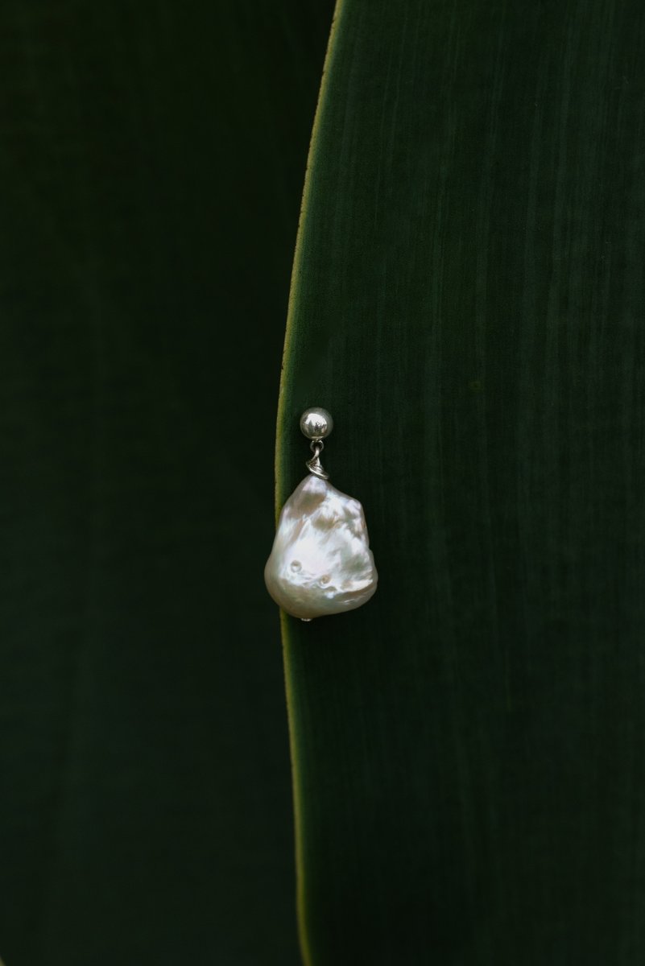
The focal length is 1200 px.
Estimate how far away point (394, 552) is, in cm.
18.2
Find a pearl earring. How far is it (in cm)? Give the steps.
Pixel: (320, 540)
Edges: (316, 406), (320, 615)
Span in pixels = sqrt((320 - 316)**2 + (615 - 406)**2) = 209 px
Physical span ~ 3.1 cm
Depth = focal length * physical span / span in pixels = 1200 * 3.1 / 209 = 17.8 cm
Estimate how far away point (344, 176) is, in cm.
16.5
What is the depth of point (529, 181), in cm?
17.1
